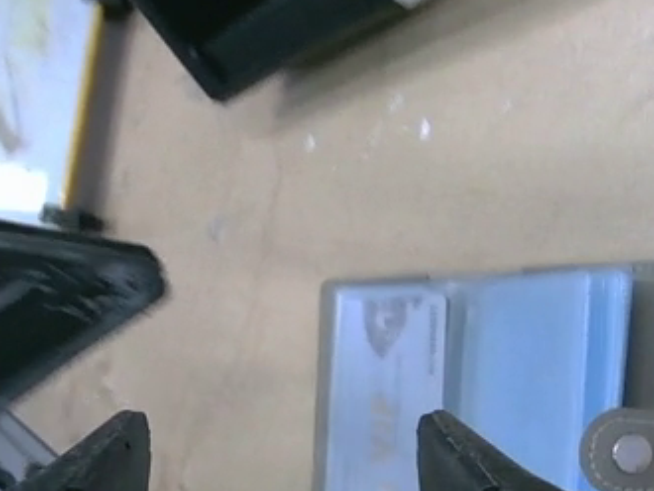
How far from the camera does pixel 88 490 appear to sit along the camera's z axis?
98 millimetres

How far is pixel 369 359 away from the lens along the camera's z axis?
11.90 inches

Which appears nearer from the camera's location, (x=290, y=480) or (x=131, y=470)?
(x=131, y=470)

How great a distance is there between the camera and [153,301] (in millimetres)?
210

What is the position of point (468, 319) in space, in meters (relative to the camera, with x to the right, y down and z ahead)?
(0.048, 0.026, 0.266)

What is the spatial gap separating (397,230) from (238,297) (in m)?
0.11

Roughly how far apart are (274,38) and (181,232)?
150 millimetres

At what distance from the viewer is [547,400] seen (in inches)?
9.11

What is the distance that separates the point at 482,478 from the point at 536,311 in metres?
0.14

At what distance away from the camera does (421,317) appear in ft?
0.93

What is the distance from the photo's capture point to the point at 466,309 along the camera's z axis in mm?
268

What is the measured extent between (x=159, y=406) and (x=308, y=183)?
170 mm

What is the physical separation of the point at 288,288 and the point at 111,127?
242 mm

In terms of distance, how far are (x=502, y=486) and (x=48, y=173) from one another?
18.93 inches

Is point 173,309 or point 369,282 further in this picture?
point 173,309

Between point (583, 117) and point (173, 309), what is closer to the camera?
point (583, 117)

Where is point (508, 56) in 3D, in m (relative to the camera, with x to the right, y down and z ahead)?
(0.063, -0.065, 0.286)

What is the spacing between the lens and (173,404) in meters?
0.43

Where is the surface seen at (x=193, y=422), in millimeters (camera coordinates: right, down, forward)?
(-72, 96, 412)

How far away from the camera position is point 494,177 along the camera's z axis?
282mm

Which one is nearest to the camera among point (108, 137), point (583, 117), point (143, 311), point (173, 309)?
point (143, 311)

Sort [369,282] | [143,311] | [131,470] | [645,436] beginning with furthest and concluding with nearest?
[369,282] → [143,311] → [645,436] → [131,470]

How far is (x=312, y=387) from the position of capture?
341 millimetres
